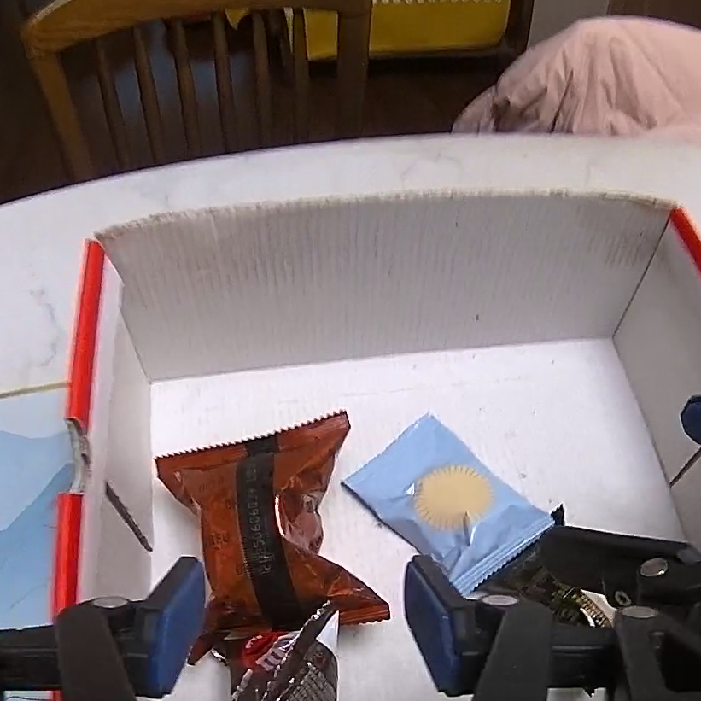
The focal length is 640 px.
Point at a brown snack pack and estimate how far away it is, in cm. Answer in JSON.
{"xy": [258, 495], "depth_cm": 24.4}
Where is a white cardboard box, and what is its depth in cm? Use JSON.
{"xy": [557, 325], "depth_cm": 33.8}
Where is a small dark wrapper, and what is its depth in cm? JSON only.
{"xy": [281, 672], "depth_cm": 21.5}
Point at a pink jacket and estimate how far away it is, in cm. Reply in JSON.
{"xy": [618, 75], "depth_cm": 58.6}
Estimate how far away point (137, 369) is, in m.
0.317
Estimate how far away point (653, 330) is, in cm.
30.2
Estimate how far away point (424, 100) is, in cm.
170.6
